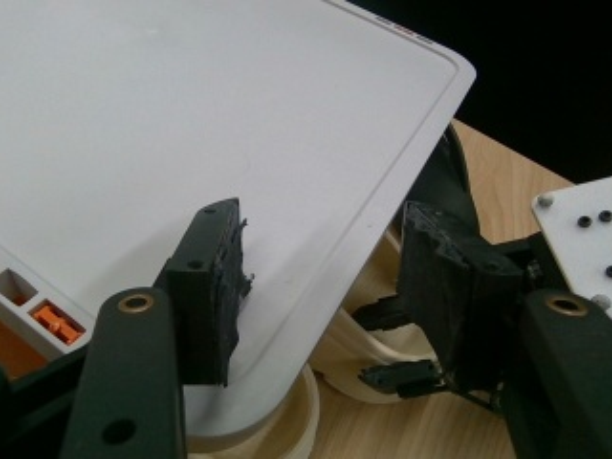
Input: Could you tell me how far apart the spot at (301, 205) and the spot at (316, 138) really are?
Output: ~3.7 cm
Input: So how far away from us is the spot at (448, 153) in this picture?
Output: ~43.0 cm
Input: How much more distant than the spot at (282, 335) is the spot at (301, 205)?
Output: ~3.1 cm
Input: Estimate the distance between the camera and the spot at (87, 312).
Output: ~8.5 cm
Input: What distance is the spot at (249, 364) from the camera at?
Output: ~8.7 cm
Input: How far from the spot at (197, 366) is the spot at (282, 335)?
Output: ~3.1 cm
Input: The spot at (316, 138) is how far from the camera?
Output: ~15.7 cm
